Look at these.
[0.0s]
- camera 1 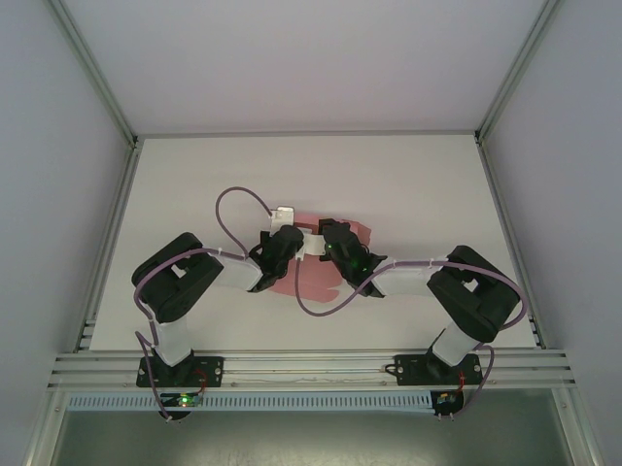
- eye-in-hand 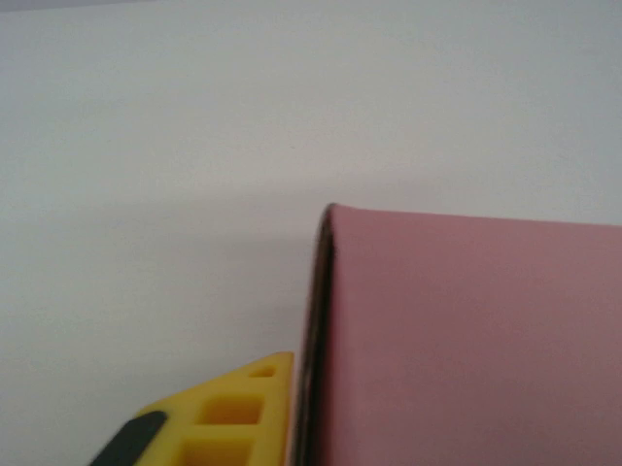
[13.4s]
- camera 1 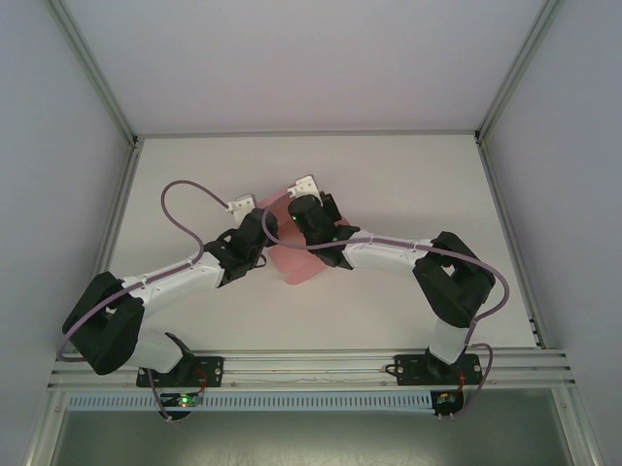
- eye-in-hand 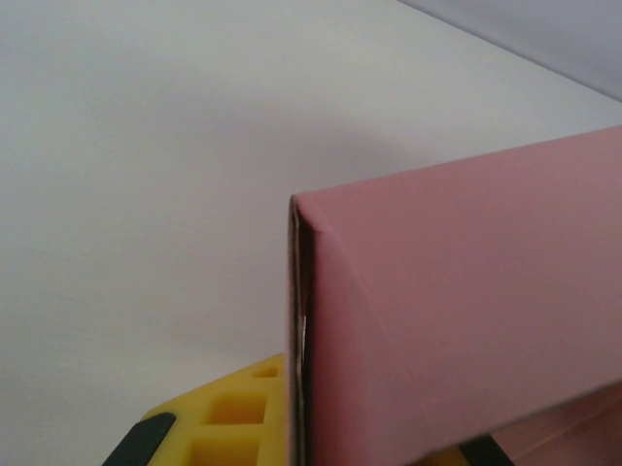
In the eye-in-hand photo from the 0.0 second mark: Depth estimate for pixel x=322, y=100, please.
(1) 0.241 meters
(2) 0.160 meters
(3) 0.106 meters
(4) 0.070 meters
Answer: 1
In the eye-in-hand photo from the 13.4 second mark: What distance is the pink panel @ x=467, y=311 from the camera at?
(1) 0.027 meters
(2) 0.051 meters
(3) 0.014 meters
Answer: 2
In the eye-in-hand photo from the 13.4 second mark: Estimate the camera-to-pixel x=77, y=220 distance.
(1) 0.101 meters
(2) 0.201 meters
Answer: 2
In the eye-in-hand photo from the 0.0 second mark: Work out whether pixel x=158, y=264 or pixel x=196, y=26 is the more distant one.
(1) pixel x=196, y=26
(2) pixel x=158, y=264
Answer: 1
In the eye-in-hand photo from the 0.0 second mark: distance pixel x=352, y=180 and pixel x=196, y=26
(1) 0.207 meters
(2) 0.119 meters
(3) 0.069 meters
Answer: 1
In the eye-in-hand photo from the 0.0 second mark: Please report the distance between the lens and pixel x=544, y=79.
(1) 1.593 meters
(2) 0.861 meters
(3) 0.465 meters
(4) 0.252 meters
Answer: 4
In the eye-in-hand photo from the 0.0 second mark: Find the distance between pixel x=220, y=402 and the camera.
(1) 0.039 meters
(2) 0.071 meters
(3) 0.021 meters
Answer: 2
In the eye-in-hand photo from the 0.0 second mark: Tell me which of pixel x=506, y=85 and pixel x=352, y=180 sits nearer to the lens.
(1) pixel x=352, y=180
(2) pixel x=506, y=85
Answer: 1
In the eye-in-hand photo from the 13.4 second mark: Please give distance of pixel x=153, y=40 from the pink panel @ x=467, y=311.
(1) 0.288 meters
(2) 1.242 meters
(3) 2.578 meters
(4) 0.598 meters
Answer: 1
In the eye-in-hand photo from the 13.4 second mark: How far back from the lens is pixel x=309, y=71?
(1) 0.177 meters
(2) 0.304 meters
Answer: 2
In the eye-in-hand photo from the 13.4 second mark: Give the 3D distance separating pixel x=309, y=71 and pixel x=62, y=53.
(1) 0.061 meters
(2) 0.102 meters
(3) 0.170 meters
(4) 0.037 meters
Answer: 3
